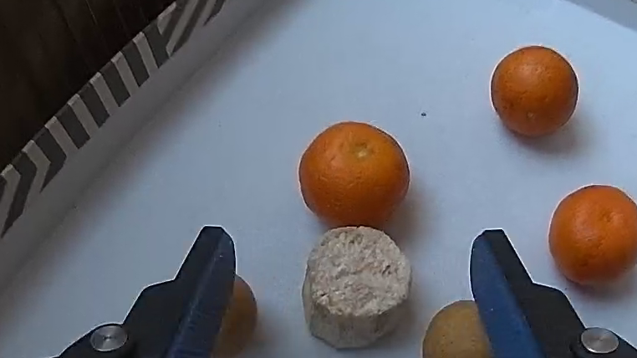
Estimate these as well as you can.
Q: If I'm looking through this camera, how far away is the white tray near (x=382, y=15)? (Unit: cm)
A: 22.5 cm
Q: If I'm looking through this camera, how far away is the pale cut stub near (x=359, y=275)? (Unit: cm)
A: 13.4 cm
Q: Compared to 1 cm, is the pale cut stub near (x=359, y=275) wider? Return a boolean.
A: true
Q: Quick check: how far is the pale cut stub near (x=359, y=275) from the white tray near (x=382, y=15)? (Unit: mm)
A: 127 mm
